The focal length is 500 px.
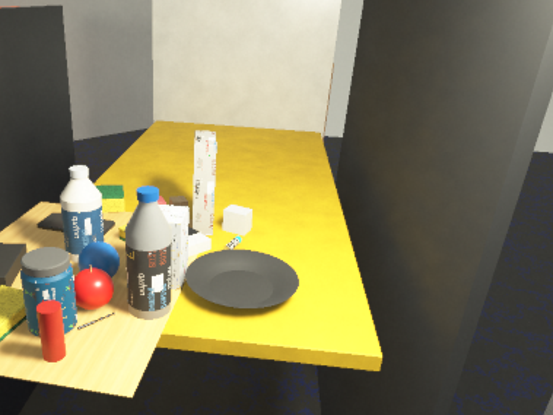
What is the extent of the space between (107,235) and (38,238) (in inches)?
5.02

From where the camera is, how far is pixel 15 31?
4.555 feet

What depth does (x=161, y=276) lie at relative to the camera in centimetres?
69.4

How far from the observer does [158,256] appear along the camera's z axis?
2.224 feet

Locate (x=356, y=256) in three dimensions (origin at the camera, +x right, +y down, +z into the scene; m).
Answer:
(0.216, 0.135, 1.388)

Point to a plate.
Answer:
[242, 278]

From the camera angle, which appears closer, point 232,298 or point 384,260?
point 232,298

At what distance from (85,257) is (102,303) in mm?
91

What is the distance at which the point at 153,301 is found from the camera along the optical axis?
2.304 ft

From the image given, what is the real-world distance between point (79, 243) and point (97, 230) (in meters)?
0.037

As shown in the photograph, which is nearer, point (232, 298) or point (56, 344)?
point (56, 344)

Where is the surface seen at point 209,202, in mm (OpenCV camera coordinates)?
(-130, -9, 959)

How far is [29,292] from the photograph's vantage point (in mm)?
614

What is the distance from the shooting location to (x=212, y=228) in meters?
0.982

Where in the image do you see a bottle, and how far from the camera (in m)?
(80, 212), 0.805 m

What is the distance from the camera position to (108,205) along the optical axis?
1033 millimetres

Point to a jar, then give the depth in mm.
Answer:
(48, 285), 612 mm

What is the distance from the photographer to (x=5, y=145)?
1.370m

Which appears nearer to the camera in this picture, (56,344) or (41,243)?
(56,344)

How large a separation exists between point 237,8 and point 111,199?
37.05 inches
